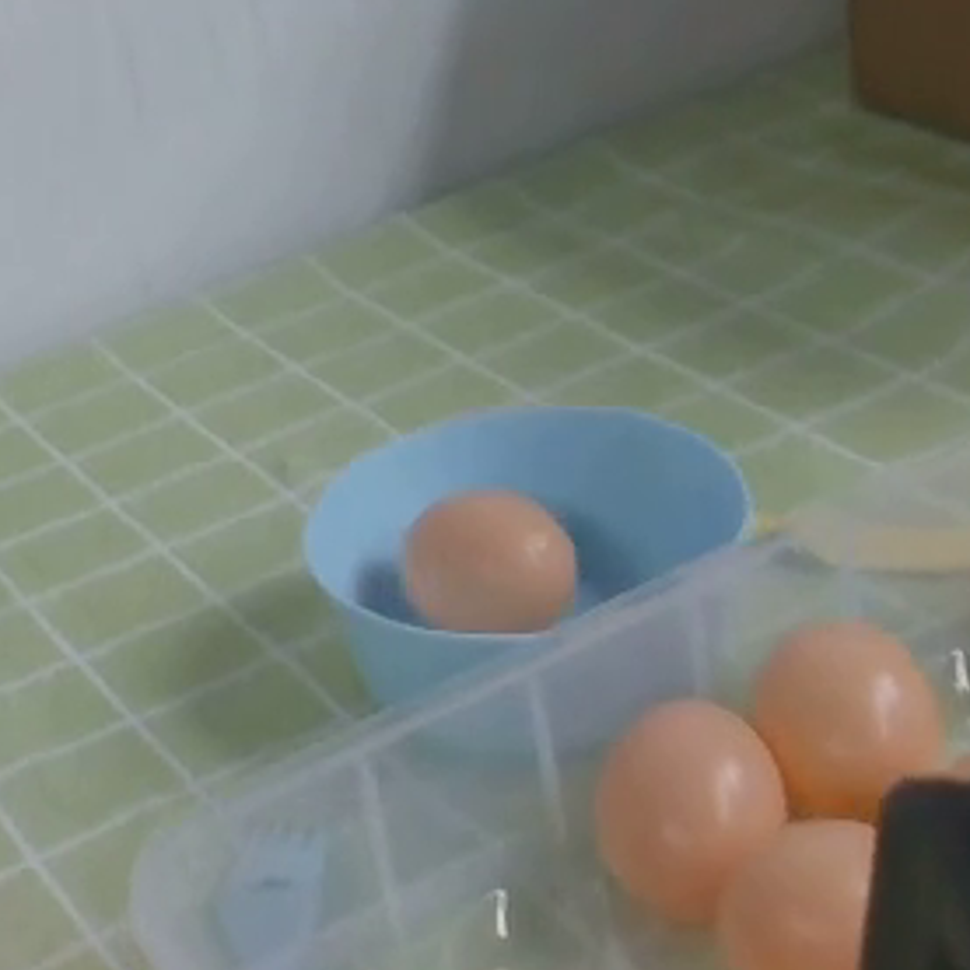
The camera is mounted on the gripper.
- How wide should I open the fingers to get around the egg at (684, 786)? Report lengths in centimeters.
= 3.9
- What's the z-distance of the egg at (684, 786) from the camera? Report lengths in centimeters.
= 47.2
